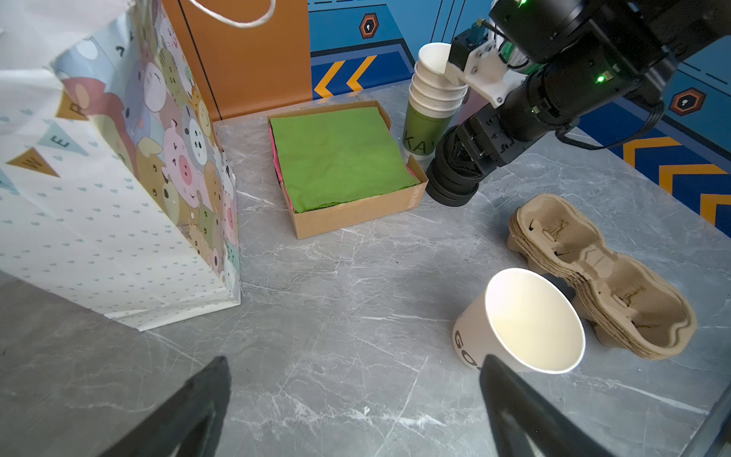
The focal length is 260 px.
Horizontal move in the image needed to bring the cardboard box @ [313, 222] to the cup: right.
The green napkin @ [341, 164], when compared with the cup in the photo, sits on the left.
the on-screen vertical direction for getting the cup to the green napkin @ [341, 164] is up
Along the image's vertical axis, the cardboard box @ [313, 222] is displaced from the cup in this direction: up.
